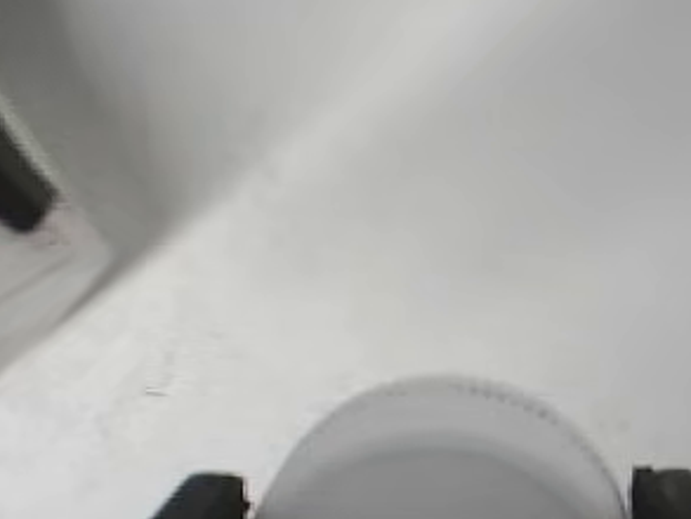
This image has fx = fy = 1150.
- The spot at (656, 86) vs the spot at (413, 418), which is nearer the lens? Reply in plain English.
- The spot at (413, 418) is nearer the lens.
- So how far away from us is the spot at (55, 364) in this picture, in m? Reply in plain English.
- Approximately 0.277 meters.
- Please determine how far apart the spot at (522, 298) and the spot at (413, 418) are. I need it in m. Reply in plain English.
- The distance is about 0.159 meters.
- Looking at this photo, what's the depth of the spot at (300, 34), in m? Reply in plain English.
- Depth: 0.262 meters.
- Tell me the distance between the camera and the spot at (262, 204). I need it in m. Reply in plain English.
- 0.268 meters from the camera.
